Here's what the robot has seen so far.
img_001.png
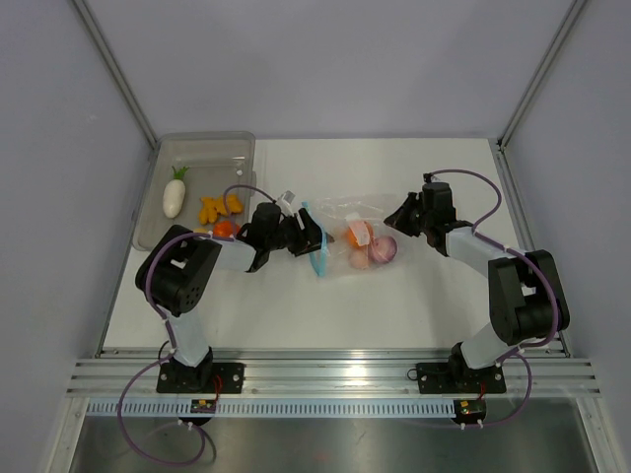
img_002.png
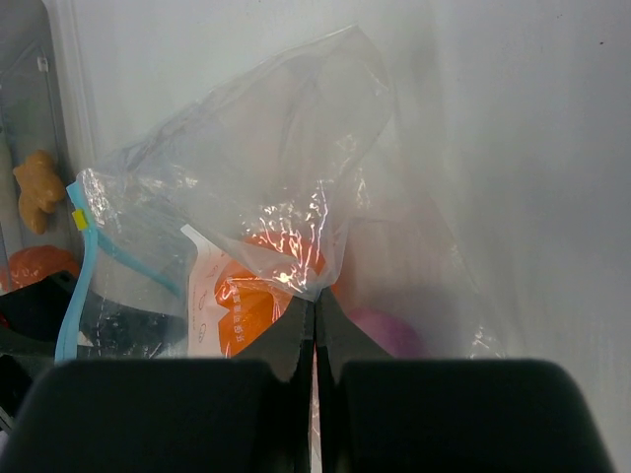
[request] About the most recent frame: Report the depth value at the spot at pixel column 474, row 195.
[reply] Approximately 182 mm
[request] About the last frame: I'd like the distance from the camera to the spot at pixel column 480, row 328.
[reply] Approximately 187 mm
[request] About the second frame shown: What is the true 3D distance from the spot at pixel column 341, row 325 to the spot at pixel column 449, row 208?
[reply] Approximately 114 mm
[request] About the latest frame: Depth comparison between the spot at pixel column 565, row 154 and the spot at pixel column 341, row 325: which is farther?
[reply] The spot at pixel column 565, row 154
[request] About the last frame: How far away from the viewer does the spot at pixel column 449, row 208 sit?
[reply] Approximately 190 mm
